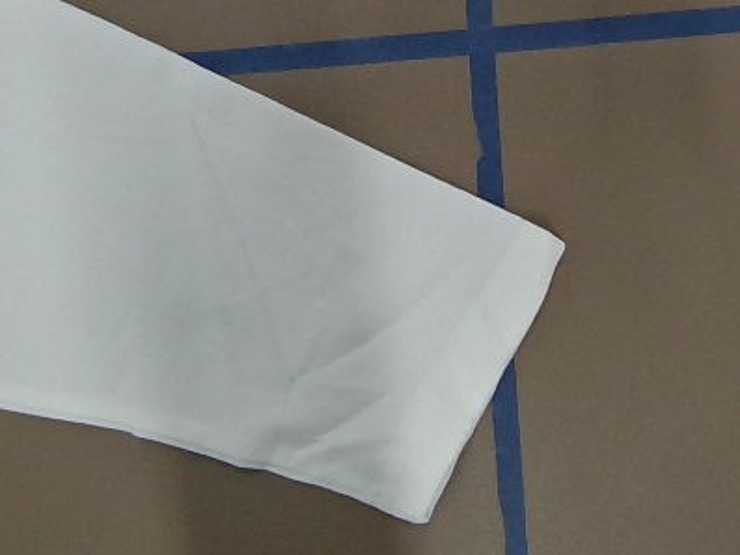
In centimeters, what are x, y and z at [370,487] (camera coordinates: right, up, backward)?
(0.0, -8.2, -34.2)

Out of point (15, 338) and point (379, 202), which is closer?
point (379, 202)

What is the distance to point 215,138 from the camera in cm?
33.9

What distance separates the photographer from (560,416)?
1.091ft

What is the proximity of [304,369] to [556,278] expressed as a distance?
0.10 metres

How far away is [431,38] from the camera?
12.84 inches

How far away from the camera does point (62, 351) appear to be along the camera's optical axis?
1.159 ft

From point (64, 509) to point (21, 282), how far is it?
9.2cm

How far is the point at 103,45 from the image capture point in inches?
13.45

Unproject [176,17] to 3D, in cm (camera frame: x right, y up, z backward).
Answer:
(-7.5, 10.1, -33.8)

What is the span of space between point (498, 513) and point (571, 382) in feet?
0.19

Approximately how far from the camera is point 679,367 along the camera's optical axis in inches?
12.80

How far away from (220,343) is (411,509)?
0.10 m

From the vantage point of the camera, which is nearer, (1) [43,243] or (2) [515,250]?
(2) [515,250]

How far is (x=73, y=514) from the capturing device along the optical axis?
1.177 ft

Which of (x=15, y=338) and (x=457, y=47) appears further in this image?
(x=15, y=338)

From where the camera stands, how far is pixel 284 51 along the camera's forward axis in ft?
1.10

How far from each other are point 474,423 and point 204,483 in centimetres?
11.0

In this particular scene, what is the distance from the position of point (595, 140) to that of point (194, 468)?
0.20m

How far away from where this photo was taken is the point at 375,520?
34.5 cm

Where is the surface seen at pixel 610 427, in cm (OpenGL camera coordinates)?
(9.3, -5.8, -33.0)
